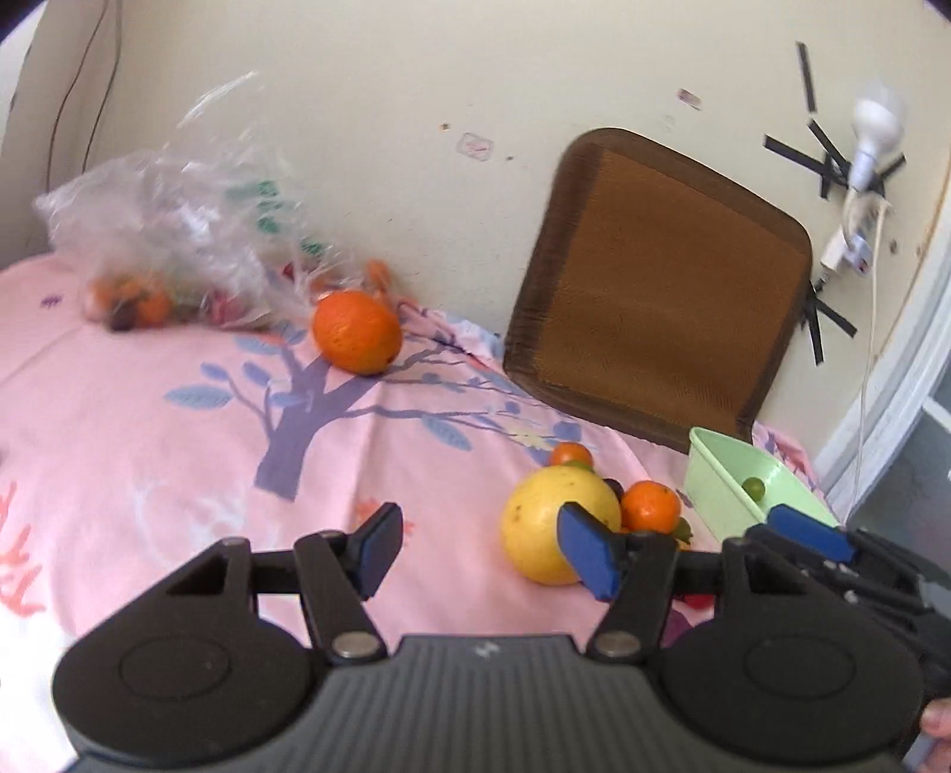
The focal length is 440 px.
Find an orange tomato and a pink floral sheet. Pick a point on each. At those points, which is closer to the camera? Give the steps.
Orange tomato: at (566, 452), depth ≈ 31.8 cm
Pink floral sheet: at (143, 446), depth ≈ 18.1 cm
Comparison: 18.1 < 31.8
Answer: pink floral sheet
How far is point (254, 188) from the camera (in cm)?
32.7
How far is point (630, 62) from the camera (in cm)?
36.0
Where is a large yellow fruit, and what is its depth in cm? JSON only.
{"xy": [529, 519], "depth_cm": 20.9}
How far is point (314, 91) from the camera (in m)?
0.36
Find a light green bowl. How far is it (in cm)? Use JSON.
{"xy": [711, 473], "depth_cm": 34.8}
